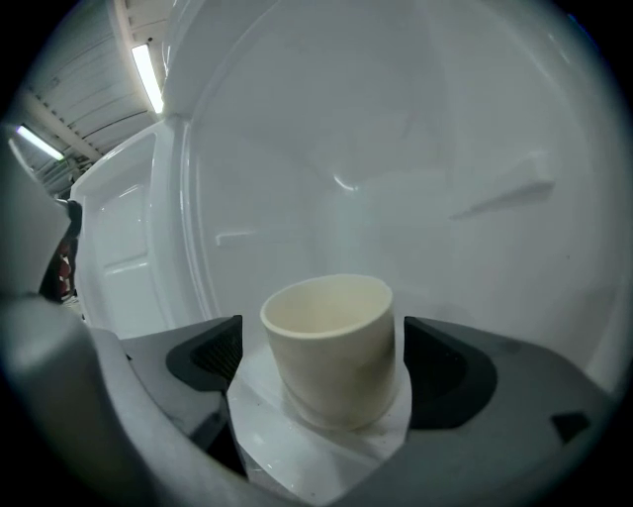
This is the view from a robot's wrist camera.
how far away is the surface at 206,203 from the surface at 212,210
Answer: 1.1 cm.
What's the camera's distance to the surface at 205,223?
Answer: 14.4 cm.
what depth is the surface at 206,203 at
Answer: 14.3 cm.
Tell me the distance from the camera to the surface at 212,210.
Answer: 14.9 cm.
